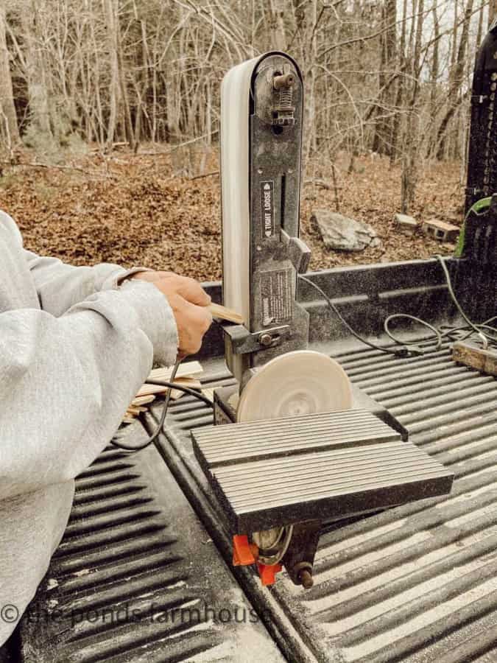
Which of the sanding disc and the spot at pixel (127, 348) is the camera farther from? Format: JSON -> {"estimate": "sanding disc"}
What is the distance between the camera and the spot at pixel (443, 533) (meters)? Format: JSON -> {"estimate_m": 0.964}
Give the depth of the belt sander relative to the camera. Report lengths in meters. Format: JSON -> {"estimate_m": 0.991}
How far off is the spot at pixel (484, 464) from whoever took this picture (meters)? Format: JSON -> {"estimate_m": 1.098}
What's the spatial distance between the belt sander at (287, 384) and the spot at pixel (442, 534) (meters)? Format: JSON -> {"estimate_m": 0.258}
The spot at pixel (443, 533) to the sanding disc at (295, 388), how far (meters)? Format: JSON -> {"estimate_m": 0.248}
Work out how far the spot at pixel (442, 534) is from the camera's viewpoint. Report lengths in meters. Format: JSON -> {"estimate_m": 0.962}
